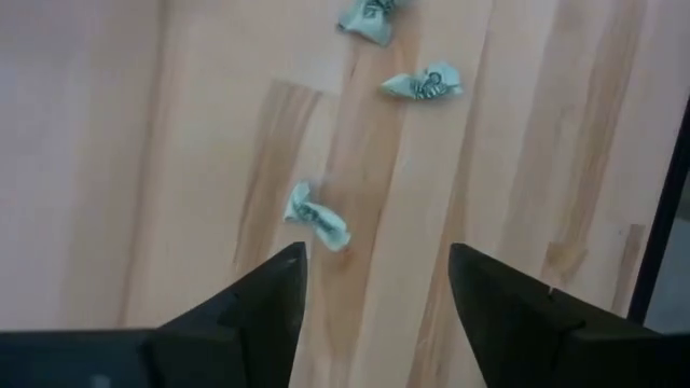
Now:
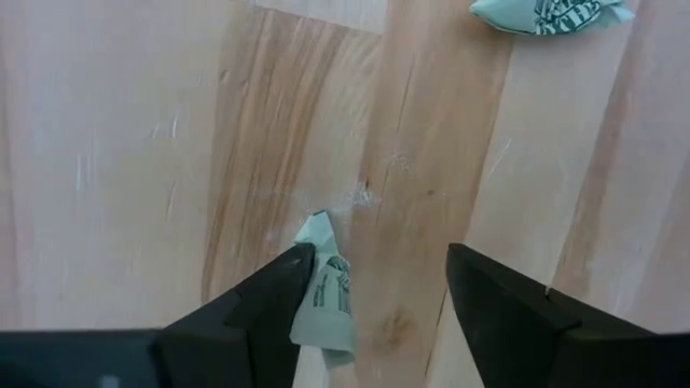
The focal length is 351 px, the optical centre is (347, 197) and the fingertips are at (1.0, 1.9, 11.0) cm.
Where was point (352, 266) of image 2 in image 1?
[320, 212]
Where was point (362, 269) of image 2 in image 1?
[326, 216]
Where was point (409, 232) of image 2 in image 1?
[353, 198]
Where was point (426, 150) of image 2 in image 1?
[361, 155]
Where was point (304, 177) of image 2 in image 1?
[298, 163]
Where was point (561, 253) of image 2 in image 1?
[445, 217]
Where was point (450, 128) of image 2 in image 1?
[374, 144]
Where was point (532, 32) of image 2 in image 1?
[412, 97]
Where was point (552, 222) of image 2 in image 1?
[438, 198]
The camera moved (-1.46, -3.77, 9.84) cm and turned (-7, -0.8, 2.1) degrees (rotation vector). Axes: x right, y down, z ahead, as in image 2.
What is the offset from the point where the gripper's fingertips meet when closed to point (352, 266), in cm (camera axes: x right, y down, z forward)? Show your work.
Match in image 1: (320, 212)
Lens distortion: small
Without the rotation = (320, 212) rotated by (7, 0.8, -2.1) degrees = (325, 170)
Shift in y = 170 - 266 = -96 px
Pixels from centre = 170 - 197 = -27 px
Depth = (focal length · move down - pixels from centre · move ahead) / shift = (351 · (-3.77) - (-27) · 9.84) / (-96) = (-1323.27 - (-265.68)) / (-96) = -1057.59 / (-96) = 11.0 cm
Right of the camera = (x - centre x) · depth / focal length = (352 - 347) · 11.0 / 351 = 0.2 cm
Down from the camera = (y - centre y) · depth / focal length = (266 - 197) · 11.0 / 351 = 2.2 cm
From the fingertips = (right, down, depth) - fingertips = (0.2, 2.2, 11.0) - (1.0, 1.9, 11.0) = (-0.8, 0.3, 0.0) cm
If I closed now, would that point be between the fingertips? yes
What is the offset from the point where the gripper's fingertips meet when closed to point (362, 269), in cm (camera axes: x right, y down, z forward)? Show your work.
Match in image 1: (326, 216)
Lens distortion: small
Without the rotation = (326, 216) rotated by (7, 0.8, -2.1) degrees = (331, 174)
Shift in y = 174 - 269 = -95 px
Pixels from centre = 174 - 197 = -23 px
Depth = (focal length · move down - pixels from centre · move ahead) / shift = (351 · (-3.77) - (-23) · 9.84) / (-95) = (-1323.27 - (-226.32)) / (-95) = -1096.95 / (-95) = 11.5 cm
Right of the camera = (x - centre x) · depth / focal length = (362 - 347) · 11.5 / 351 = 0.5 cm
Down from the camera = (y - centre y) · depth / focal length = (269 - 197) · 11.5 / 351 = 2.4 cm
From the fingertips = (right, down, depth) - fingertips = (0.5, 2.4, 11.5) - (1.0, 1.9, 11.0) = (-0.5, 0.5, 0.5) cm
If I closed now, would that point be between the fingertips? yes
